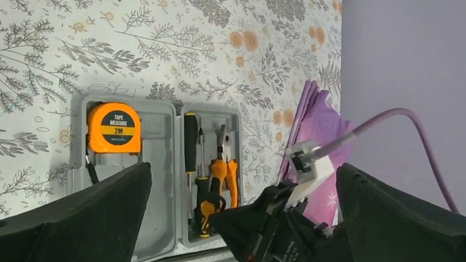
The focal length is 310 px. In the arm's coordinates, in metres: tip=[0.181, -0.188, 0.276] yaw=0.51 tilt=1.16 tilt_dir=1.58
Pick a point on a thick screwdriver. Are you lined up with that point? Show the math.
Thick screwdriver: pixel (189, 119)
Where the gripper would land if it went straight down: (58, 158)
Gap right in the picture ≈ 0.151 m
Gap up in the picture ≈ 0.052 m
Picture right, in the arm's axes = (cos(yaw), sin(yaw)) = (cos(0.51), sin(0.51)) = (0.873, 0.488)
Picture up, in the arm's axes = (-sin(yaw), cos(yaw)) = (-0.488, 0.873)
Move = gap right × picture right + gap up × picture up = 0.151 × (0.873, 0.488) + 0.052 × (-0.488, 0.873) = (0.106, 0.119) m
Goal = tip + move = (0.181, -0.188) + (0.106, 0.119) = (0.287, -0.069) m
Length of the move = √(0.106² + 0.119²) = 0.159 m
Lined up (within 0.02 m)? 0.159 ≥ 0.02, so no
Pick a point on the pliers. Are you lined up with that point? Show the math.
Pliers: pixel (224, 167)
Where the gripper would land if it went straight down: (58, 158)
Gap right in the picture ≈ 0.219 m
Gap up in the picture ≈ -0.016 m
Picture right, in the arm's axes = (cos(yaw), sin(yaw)) = (cos(0.51), sin(0.51)) = (0.873, 0.488)
Picture up, in the arm's axes = (-sin(yaw), cos(yaw)) = (-0.488, 0.873)
Move = gap right × picture right + gap up × picture up = 0.219 × (0.873, 0.488) + (-0.016) × (-0.488, 0.873) = (0.199, 0.093) m
Goal = tip + move = (0.181, -0.188) + (0.199, 0.093) = (0.380, -0.095) m
Length of the move = √(0.199² + 0.093²) = 0.220 m
Lined up (within 0.02 m)? 0.220 ≥ 0.02, so no
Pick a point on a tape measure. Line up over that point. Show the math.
Tape measure: pixel (114, 123)
Where the gripper would land if it went straight down: (58, 158)
Gap right in the picture ≈ 0.047 m
Gap up in the picture ≈ 0.039 m
Picture right, in the arm's axes = (cos(yaw), sin(yaw)) = (cos(0.51), sin(0.51)) = (0.873, 0.488)
Picture up, in the arm's axes = (-sin(yaw), cos(yaw)) = (-0.488, 0.873)
Move = gap right × picture right + gap up × picture up = 0.047 × (0.873, 0.488) + 0.039 × (-0.488, 0.873) = (0.022, 0.057) m
Goal = tip + move = (0.181, -0.188) + (0.022, 0.057) = (0.203, -0.131) m
Length of the move = √(0.022² + 0.057²) = 0.061 m
Lined up before moving (within 0.02 m)? 0.061 ≥ 0.02, so no
